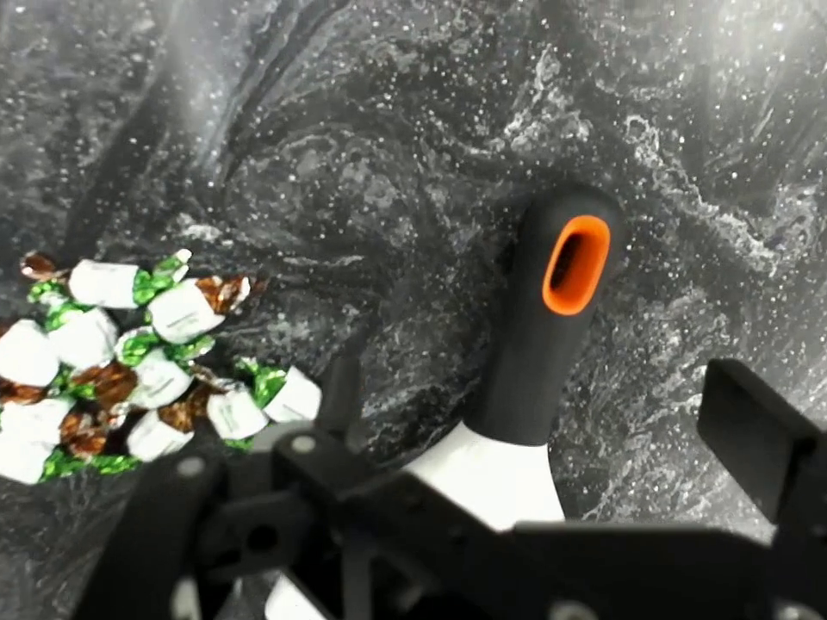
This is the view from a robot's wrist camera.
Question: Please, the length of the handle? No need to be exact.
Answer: 97 mm

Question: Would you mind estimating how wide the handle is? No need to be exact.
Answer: 30 mm

